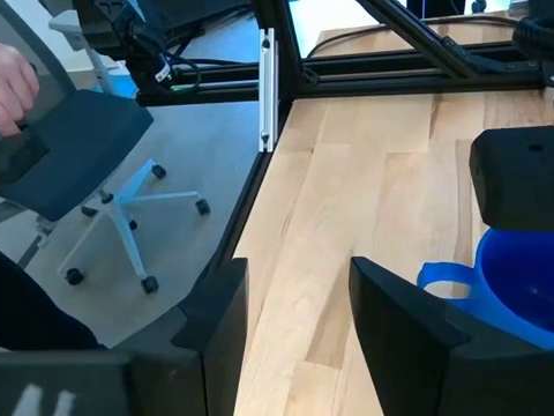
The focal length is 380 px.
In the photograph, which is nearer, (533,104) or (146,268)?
(533,104)

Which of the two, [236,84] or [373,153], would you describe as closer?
[373,153]

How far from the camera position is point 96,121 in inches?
50.48

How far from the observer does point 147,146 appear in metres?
2.073

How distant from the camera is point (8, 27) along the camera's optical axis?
1.234 m

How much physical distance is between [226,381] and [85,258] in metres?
1.776

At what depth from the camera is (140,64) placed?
23.05 inches

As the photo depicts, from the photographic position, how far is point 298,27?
1.604 ft

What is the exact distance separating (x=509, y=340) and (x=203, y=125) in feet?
6.883

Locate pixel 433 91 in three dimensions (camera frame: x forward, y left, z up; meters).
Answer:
(0.484, -0.201, 0.149)

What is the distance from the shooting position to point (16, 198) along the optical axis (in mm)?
1125

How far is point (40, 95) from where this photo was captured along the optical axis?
1.391 metres

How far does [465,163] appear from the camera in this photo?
40.4 cm

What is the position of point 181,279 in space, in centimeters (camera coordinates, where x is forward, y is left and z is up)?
(144.5, 37.0, -27.6)

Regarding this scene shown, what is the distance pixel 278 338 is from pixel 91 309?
4.485ft

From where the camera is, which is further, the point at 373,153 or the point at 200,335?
the point at 373,153

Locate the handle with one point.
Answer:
(444, 277)

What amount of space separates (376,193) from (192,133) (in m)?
1.770
